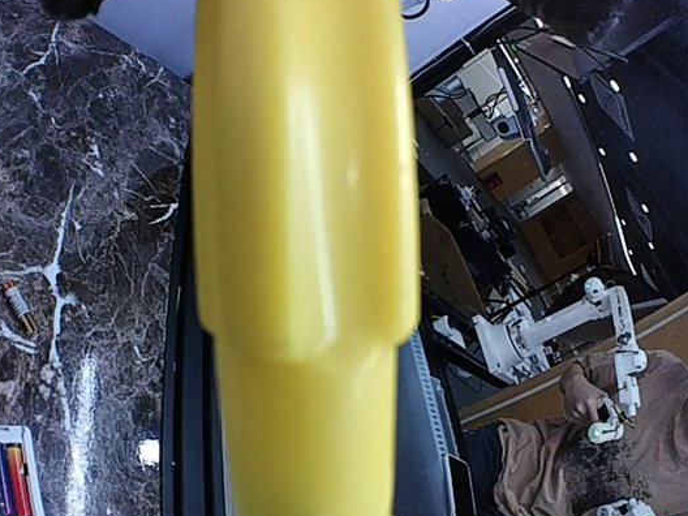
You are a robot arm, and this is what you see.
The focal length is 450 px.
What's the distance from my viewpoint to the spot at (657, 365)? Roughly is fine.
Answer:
The depth of the spot at (657, 365) is 79 centimetres.
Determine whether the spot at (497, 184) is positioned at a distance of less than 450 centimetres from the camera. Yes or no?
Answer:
No
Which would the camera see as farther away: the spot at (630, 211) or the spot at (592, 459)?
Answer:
From the camera's viewpoint, the farther of the spot at (630, 211) and the spot at (592, 459) is the spot at (630, 211).
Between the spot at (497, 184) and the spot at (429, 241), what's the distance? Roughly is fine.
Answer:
Measured in 3D, the distance from the spot at (497, 184) to the spot at (429, 241) is 374 centimetres.
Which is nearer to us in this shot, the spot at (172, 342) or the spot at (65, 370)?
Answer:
Looking at the spot at (172, 342) and the spot at (65, 370), the camera sits closer to the spot at (65, 370).
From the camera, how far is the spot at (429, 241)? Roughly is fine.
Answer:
In camera coordinates, the spot at (429, 241) has a depth of 231 centimetres.
